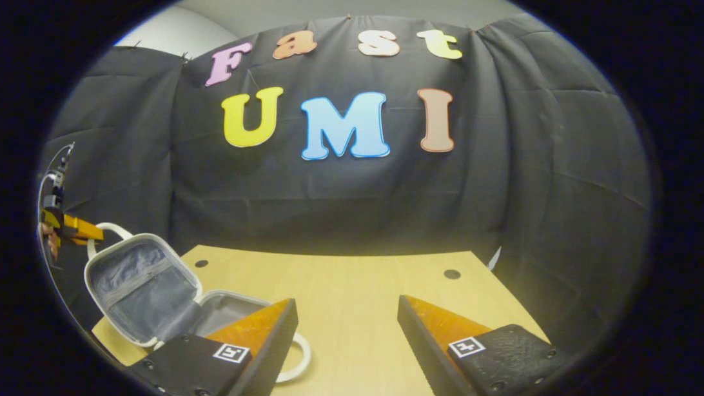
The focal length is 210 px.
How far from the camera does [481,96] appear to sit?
0.645 m

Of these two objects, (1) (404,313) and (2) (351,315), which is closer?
(1) (404,313)

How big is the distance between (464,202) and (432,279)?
0.388 m

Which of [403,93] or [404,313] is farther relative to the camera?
[403,93]

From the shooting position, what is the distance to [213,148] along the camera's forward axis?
0.777 metres

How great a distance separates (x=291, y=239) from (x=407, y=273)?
0.485m

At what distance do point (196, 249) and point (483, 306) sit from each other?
0.996m

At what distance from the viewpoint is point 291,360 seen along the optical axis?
0.249 m

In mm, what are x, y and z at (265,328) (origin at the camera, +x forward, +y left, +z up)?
(87, 49, -83)

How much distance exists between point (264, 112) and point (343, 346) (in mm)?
927

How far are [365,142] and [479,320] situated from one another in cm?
71.6

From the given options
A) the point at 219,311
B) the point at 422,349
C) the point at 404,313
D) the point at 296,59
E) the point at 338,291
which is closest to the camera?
the point at 422,349

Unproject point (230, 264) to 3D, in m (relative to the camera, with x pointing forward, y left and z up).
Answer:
(0.561, 0.401, -0.241)

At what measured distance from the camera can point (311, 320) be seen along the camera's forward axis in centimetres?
36.3

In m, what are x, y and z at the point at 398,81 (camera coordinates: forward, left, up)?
(0.685, -0.188, 0.528)

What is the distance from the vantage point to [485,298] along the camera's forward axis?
1.258ft

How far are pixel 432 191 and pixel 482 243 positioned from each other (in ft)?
1.152

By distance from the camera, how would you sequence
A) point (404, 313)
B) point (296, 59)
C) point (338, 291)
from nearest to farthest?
point (404, 313), point (338, 291), point (296, 59)

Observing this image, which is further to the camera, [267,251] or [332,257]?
[267,251]

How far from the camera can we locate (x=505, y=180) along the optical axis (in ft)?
2.235

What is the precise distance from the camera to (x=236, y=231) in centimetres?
81.6

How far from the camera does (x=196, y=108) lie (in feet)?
2.497

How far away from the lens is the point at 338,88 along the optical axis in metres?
0.711
